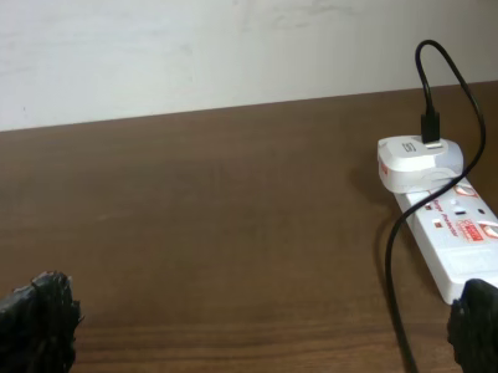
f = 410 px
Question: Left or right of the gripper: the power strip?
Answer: right

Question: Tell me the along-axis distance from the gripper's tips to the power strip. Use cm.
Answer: 16.5 cm

